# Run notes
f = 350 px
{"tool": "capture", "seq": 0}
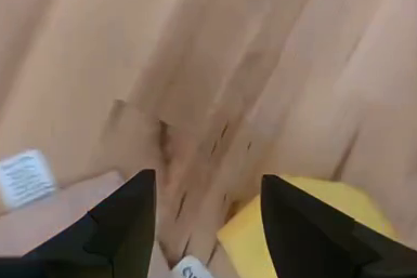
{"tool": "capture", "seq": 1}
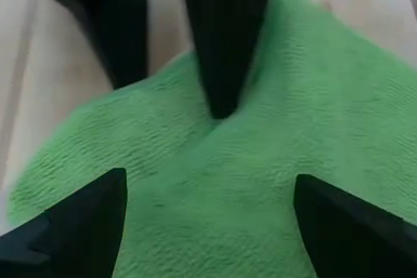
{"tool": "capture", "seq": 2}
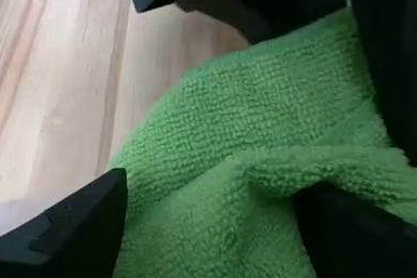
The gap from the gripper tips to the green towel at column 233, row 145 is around 1.4 centimeters.
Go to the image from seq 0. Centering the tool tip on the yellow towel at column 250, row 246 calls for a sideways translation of 2.3 centimeters right.
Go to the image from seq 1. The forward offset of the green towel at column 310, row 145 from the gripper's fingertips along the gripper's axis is 1.8 centimeters.
